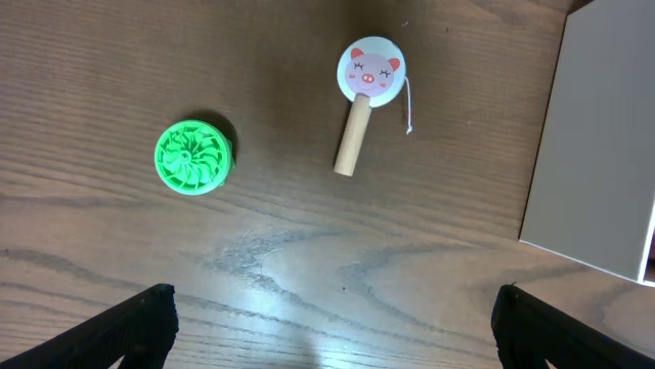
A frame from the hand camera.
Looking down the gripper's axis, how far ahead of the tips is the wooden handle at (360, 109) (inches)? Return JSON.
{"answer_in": 6.6}
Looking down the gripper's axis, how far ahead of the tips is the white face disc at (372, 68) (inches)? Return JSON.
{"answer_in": 7.1}
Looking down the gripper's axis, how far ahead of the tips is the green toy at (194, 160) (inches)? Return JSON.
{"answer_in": 5.6}
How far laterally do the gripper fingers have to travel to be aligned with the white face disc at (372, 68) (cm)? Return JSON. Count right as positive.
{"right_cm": 3.0}
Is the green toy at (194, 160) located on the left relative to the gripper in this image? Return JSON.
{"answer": true}
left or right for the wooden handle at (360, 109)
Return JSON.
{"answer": "right"}
